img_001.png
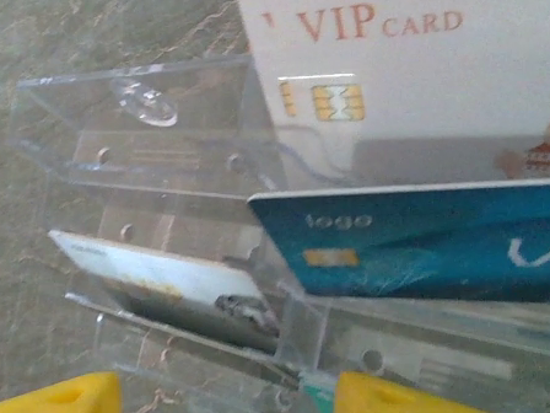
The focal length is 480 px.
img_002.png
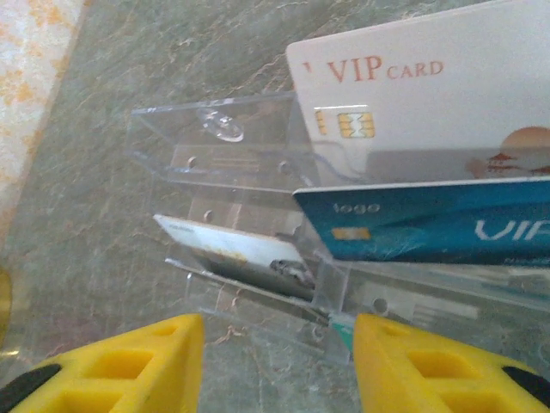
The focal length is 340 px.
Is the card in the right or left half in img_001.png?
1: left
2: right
2
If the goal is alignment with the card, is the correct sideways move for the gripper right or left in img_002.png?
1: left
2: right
2
